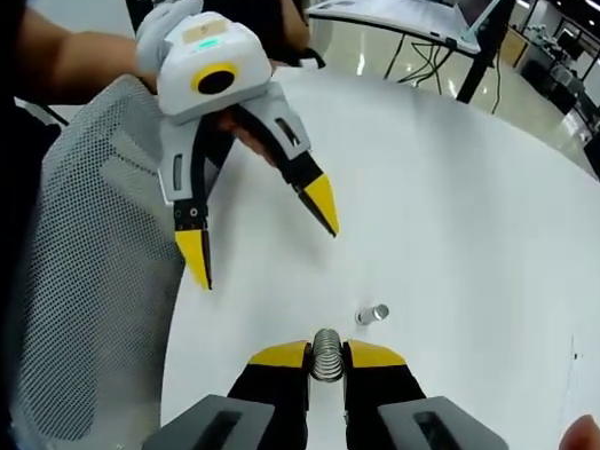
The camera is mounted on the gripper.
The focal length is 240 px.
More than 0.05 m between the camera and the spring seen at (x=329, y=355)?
yes

